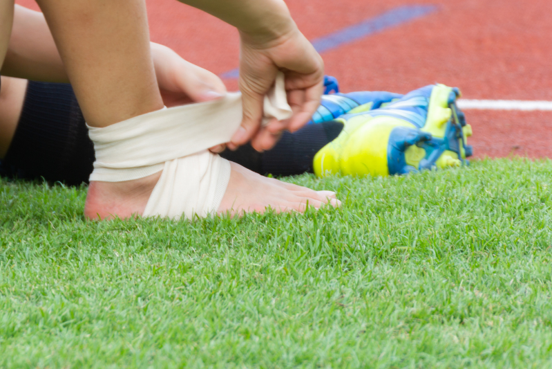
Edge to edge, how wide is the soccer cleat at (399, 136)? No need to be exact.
Maybe 10 centimetres.

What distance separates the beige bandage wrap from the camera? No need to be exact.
It's 113 centimetres away.

